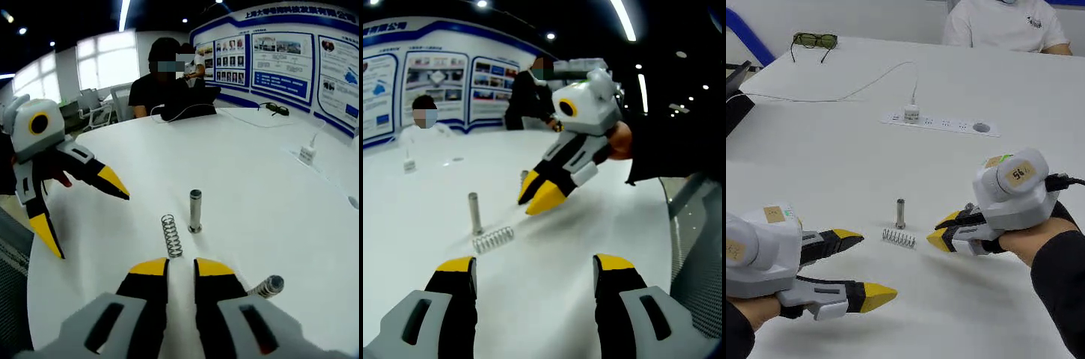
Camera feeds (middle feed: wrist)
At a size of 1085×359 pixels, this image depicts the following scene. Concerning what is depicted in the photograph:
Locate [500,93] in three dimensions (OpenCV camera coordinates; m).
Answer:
(-0.665, -1.443, 2.287)

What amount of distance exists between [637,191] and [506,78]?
2.68m

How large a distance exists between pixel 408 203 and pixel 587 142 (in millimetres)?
321

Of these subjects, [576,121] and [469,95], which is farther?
[469,95]

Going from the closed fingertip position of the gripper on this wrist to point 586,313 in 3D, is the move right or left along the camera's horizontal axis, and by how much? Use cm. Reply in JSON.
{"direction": "right", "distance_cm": 4.8}

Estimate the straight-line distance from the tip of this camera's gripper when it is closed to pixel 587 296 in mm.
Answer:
76

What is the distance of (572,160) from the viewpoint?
0.19 meters

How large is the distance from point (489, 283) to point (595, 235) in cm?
15.8

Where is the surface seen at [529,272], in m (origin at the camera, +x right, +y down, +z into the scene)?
(-0.013, 0.099, 0.148)

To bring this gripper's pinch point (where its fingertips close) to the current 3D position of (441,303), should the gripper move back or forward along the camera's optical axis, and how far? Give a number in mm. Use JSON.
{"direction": "back", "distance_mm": 70}

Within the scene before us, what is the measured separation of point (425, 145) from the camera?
0.65m

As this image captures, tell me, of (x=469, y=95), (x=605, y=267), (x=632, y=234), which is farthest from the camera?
(x=469, y=95)

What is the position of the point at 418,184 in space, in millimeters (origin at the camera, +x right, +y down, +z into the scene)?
(-284, 11, 283)

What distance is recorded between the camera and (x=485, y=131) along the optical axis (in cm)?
236.6

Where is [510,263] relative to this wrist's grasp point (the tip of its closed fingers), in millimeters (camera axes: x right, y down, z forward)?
(-31, 31, 43)

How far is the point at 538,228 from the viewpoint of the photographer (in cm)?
21.7

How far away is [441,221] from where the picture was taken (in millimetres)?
197

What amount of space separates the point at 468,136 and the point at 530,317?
40.65 inches

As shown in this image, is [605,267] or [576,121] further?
[576,121]

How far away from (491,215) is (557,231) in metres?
0.10

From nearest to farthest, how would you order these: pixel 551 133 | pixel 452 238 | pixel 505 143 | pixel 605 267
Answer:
1. pixel 605 267
2. pixel 452 238
3. pixel 505 143
4. pixel 551 133

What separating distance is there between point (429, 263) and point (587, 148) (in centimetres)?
23.2

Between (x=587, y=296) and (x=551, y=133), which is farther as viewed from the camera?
(x=551, y=133)

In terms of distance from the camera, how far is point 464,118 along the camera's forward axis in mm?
1992

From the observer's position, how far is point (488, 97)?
2.15 metres

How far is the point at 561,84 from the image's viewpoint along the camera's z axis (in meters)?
2.94

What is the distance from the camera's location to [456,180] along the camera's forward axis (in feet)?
1.09
